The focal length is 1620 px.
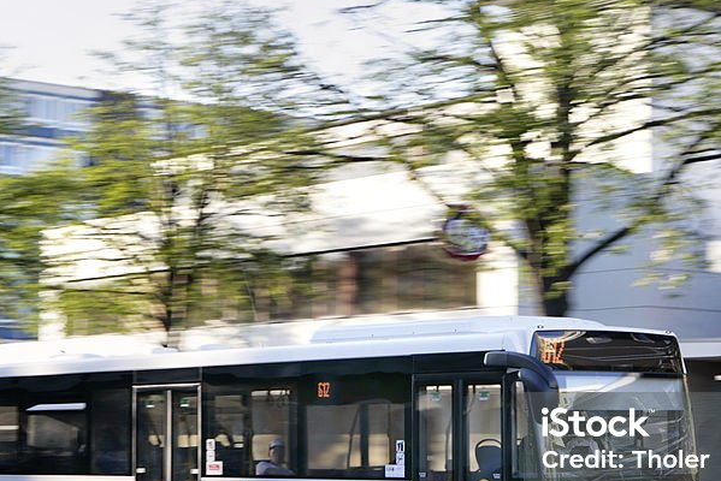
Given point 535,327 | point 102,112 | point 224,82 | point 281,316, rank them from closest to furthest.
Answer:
point 535,327 < point 224,82 < point 102,112 < point 281,316

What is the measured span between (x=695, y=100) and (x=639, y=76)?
0.81 m

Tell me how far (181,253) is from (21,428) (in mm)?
12802

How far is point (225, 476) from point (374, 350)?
2.83 meters

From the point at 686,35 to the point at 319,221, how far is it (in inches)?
681

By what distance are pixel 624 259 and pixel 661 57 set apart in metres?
25.7

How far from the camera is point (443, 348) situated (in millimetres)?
16921

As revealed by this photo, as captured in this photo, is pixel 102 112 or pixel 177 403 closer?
pixel 177 403

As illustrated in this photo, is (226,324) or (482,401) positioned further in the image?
(226,324)

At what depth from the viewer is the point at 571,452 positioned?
52.4 feet

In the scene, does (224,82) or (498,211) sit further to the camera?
(224,82)

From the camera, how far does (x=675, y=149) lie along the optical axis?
22161 mm

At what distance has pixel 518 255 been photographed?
23036mm

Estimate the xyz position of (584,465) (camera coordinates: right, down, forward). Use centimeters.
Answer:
(222, 224, 1600)

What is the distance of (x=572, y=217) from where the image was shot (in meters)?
22.1

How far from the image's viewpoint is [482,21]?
21858 millimetres

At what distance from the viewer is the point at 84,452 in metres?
21.2

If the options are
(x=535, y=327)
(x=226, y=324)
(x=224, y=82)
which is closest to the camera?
(x=535, y=327)

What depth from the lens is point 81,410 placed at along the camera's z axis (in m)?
21.3

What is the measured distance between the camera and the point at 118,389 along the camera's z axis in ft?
68.5

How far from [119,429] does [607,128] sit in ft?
25.5

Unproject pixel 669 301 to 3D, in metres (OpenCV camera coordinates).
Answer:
(9.35, 1.83, 48.86)

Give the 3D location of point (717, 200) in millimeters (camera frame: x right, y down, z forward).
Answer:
(7129, -806, 32284)
